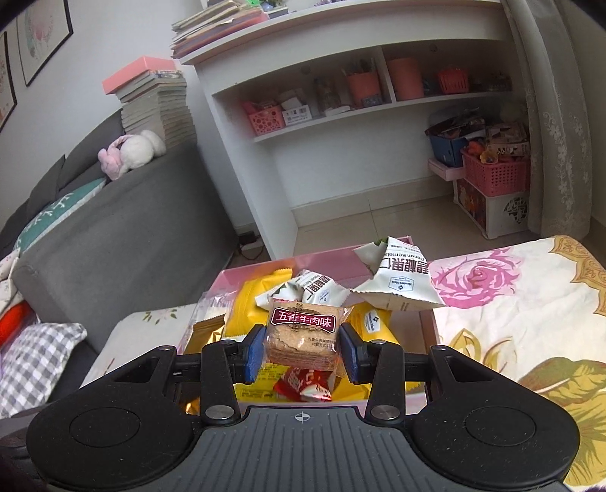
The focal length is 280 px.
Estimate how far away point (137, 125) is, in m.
0.749
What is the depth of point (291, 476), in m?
0.039
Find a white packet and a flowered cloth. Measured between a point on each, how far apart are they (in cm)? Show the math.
White packet: at (400, 284), depth ≈ 20.6 cm
Flowered cloth: at (527, 311), depth ≈ 21.6 cm
Offset across the image ≈ 15.4 cm
Depth offset = 21.6 - 20.6 = 1.0 cm
Straight-line distance = √(offset across the image² + depth offset²) = √(15.4² + 1.0²) = 15.4 cm
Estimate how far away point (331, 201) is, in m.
1.174
